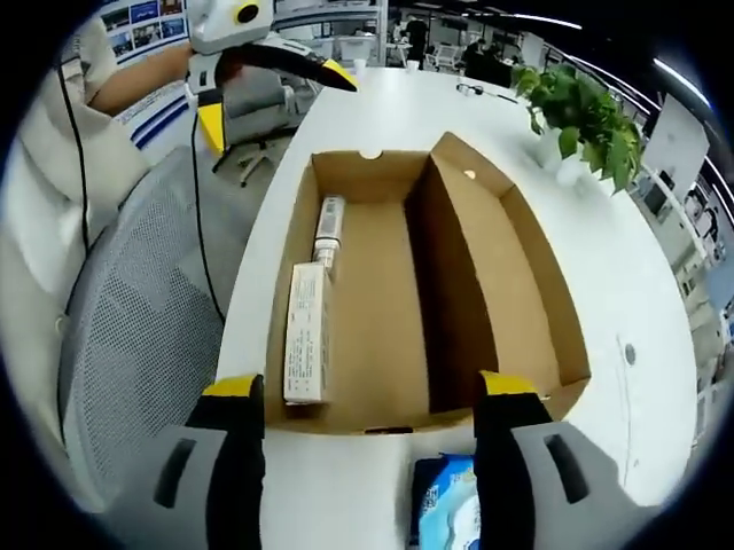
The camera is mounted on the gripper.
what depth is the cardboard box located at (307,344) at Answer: 6.7 inches
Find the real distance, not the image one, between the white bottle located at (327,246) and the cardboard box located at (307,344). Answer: 4.9 inches
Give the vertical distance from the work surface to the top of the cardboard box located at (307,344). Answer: 2.5 inches
